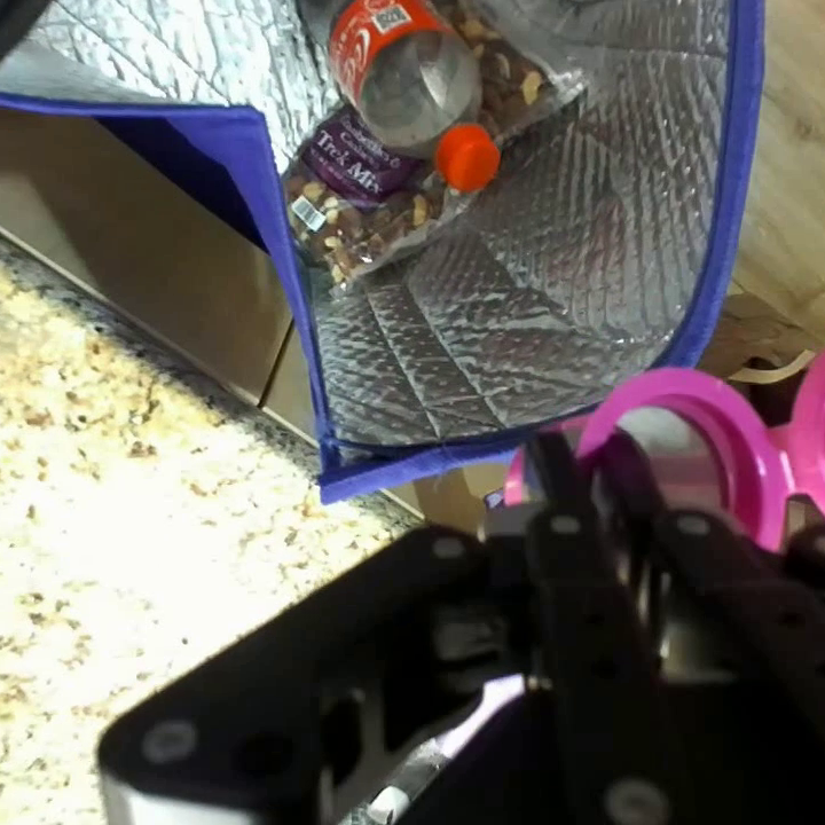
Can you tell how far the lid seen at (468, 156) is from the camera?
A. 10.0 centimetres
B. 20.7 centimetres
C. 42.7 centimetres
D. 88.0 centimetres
C
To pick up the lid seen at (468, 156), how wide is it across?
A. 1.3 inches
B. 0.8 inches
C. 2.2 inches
A
